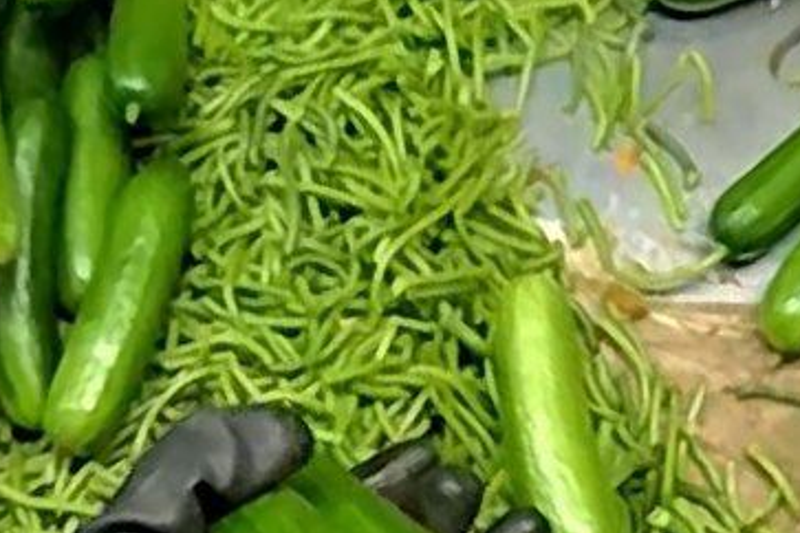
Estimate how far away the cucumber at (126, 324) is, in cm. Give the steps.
Edges: (176, 161), (68, 455)
Actual size ≈ 11.2 cm
Size in pixels = √((176 − 68)² + (455 − 161)²) = 313 px
Focal length ≈ 1350 px
Distance = focal length × actual size ÷ size in pixels = 1350 × 11.2 ÷ 313 = 48.3 cm
